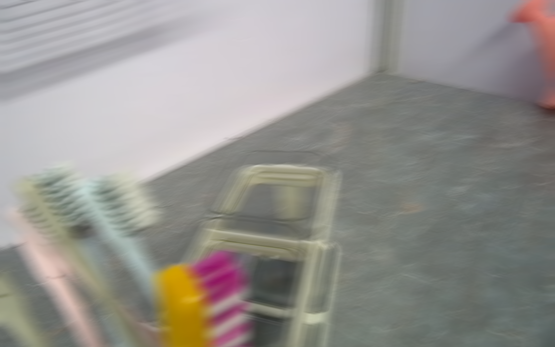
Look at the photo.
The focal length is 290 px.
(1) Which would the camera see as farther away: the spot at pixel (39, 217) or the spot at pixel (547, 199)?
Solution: spot at pixel (547, 199)
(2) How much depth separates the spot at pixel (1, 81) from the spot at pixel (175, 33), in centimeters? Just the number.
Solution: 11.2
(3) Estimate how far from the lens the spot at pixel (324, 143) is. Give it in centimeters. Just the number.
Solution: 47.4
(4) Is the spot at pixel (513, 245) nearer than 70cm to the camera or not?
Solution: Yes
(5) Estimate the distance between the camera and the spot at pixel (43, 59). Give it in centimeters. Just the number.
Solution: 36.4
